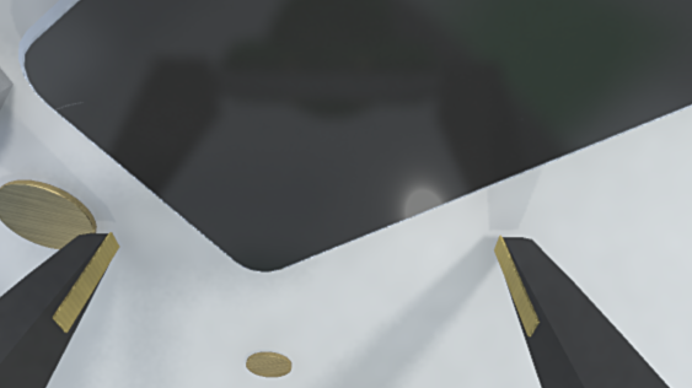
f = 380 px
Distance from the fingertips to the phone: 5.7cm.
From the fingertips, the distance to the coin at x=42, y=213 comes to 7.2cm.
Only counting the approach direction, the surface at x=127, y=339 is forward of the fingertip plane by 0.5cm.
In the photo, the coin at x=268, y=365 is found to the left of the gripper.
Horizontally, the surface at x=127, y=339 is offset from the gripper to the left.
